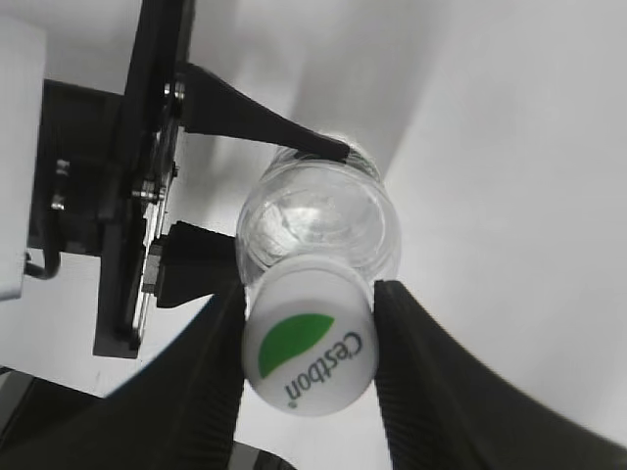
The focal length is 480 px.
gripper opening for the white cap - 0.029 meters
